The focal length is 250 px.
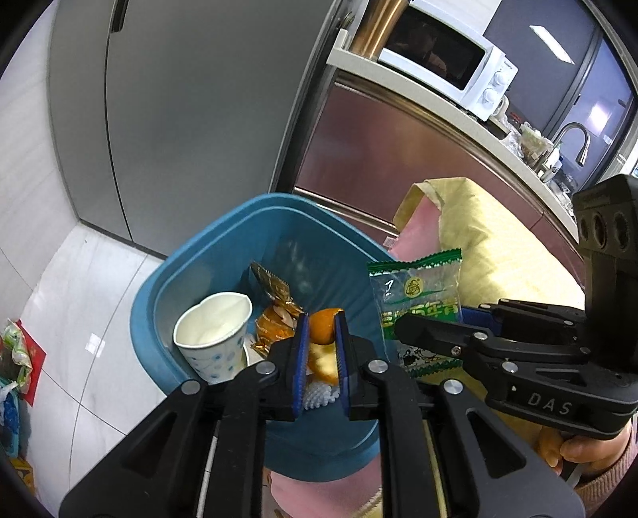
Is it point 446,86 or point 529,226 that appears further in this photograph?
point 529,226

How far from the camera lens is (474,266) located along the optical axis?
0.193 meters

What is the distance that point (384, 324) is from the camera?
0.144m

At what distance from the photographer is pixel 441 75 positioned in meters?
0.488

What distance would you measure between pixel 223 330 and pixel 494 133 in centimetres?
92.5

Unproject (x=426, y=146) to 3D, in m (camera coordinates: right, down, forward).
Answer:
(0.238, -0.256, 0.486)

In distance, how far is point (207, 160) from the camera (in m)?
0.482

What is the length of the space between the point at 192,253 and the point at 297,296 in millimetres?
162

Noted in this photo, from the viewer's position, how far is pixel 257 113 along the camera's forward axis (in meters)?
0.396

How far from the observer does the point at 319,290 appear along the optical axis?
28.4 centimetres

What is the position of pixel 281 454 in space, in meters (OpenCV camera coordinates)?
(-0.023, 0.109, 0.103)

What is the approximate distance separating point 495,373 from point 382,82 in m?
0.516

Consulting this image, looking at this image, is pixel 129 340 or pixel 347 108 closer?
pixel 347 108

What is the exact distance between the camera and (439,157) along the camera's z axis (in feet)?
1.636

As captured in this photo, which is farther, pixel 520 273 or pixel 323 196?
pixel 323 196

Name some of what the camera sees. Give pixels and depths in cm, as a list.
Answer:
- blue bin (191, 255): 16.3 cm
- orange peel (322, 328): 12.2 cm

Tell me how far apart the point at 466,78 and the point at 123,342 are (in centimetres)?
133.2

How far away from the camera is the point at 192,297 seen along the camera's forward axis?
0.191 metres
